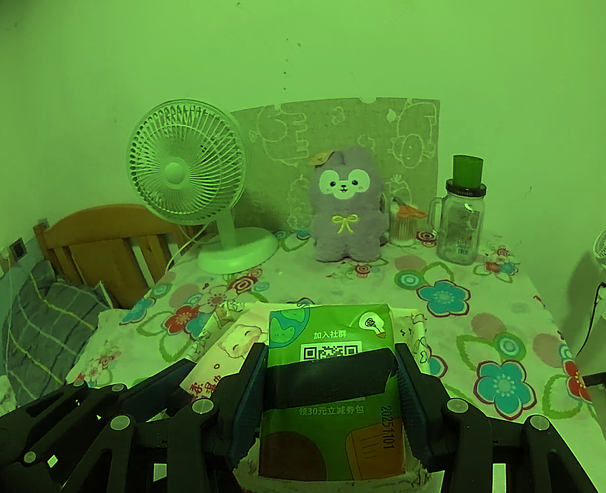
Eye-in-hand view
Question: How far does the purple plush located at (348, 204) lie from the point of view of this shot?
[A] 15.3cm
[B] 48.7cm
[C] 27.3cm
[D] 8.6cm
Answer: B

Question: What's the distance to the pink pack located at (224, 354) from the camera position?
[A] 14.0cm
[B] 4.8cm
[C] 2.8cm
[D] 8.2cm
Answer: A

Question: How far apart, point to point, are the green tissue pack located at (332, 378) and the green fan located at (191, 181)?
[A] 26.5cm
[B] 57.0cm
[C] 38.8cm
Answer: C

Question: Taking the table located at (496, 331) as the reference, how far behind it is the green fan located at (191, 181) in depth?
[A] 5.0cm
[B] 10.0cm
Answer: B

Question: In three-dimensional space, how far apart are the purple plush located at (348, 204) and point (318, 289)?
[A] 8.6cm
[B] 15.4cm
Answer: B

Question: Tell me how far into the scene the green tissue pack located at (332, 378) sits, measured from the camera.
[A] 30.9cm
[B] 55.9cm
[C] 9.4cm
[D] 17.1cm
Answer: C

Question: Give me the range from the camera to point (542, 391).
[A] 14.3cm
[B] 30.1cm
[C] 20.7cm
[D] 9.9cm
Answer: C

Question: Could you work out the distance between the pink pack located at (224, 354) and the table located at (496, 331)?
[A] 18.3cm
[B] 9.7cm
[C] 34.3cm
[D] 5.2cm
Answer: C

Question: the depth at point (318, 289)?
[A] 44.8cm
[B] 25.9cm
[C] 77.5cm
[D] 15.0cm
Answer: A

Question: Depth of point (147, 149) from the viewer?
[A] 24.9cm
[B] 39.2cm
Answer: B

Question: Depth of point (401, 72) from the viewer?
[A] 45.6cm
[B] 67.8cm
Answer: A

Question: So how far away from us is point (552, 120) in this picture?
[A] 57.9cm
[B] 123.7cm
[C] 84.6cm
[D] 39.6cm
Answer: D

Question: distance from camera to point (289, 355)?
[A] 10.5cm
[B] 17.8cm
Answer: A

